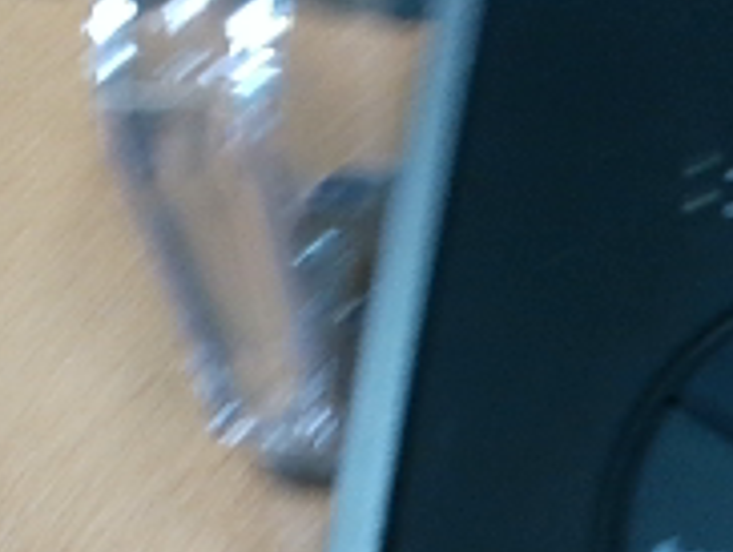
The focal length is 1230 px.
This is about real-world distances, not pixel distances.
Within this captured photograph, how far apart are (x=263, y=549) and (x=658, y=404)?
0.332 meters

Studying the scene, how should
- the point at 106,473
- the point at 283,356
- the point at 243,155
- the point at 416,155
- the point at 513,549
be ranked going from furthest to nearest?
the point at 106,473 > the point at 283,356 > the point at 243,155 > the point at 416,155 > the point at 513,549

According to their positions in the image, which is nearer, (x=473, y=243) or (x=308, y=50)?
(x=473, y=243)

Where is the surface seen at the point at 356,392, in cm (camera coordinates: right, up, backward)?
(-0.1, -1.2, -12.5)

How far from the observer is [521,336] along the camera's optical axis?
12.5 centimetres

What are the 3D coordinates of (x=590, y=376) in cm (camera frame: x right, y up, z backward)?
(2.2, -1.0, -12.2)

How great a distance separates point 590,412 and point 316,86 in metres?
0.114

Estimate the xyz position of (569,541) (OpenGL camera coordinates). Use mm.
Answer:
(19, -25, -114)

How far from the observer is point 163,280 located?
24.0cm

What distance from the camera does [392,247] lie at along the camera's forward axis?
133mm

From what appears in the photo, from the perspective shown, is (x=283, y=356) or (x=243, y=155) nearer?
(x=243, y=155)

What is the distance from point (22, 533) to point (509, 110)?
0.351 metres

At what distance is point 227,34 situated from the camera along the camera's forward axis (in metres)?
0.196

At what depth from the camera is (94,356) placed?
47.8 cm

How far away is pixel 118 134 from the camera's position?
0.207m

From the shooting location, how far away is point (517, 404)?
121 mm

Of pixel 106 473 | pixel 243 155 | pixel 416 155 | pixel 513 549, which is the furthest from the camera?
pixel 106 473

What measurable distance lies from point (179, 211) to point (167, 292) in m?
0.029

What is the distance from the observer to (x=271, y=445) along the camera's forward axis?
0.301 meters

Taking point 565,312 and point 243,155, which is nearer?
point 565,312

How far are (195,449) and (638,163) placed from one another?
343mm

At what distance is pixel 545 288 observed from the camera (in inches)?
5.01
